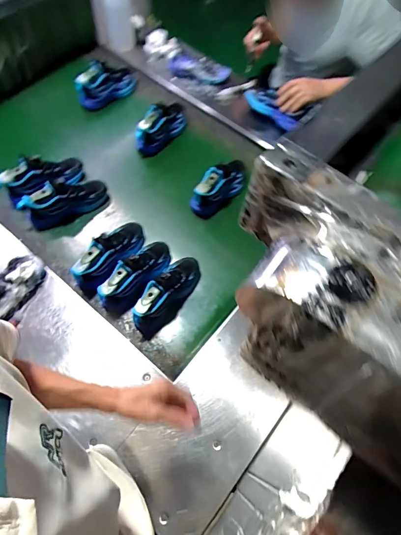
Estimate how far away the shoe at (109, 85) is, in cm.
134.8
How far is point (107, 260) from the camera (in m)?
0.896
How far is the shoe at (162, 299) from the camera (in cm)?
89.5
